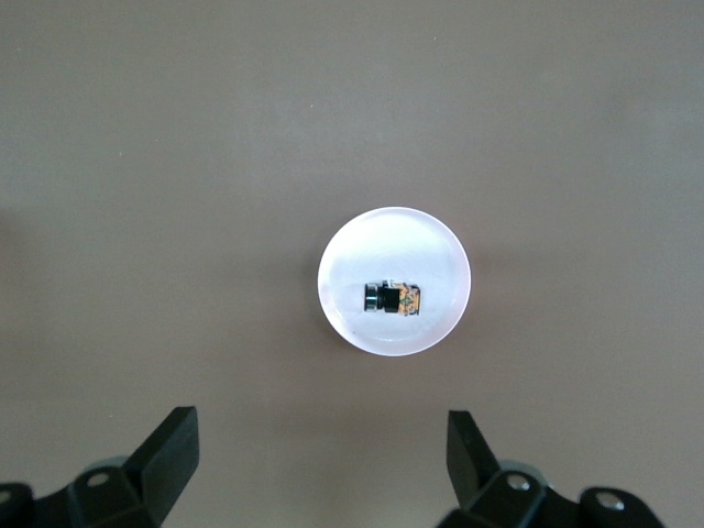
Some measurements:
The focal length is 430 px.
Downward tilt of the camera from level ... 81 degrees
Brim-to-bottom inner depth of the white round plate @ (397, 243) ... 1 cm
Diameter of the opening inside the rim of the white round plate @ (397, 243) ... 17 cm
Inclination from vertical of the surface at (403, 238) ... 87 degrees
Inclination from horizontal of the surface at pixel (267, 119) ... 0 degrees
